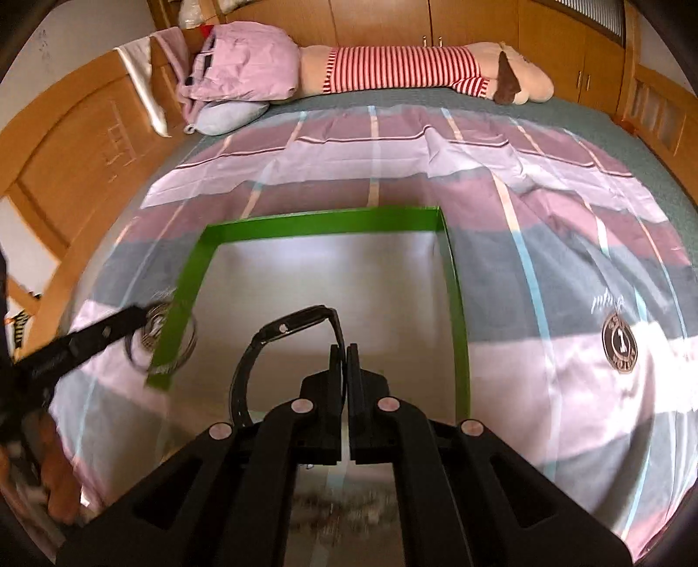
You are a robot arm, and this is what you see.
Is there a striped plush toy in view? (Y/N)
=> Y
Check whether the camera can see a black watch. (Y/N)
=> Y
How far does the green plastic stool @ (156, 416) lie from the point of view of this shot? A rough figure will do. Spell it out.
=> not in view
